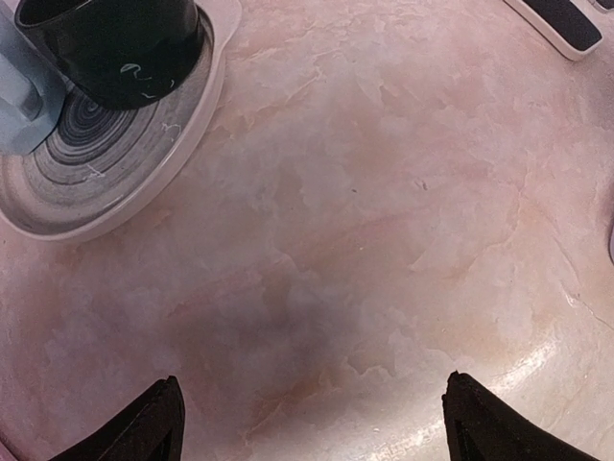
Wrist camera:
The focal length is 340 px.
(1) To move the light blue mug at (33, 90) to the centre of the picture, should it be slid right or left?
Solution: right
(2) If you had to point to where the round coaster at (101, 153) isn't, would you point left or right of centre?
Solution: right
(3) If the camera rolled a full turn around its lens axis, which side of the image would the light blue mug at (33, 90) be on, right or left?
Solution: left
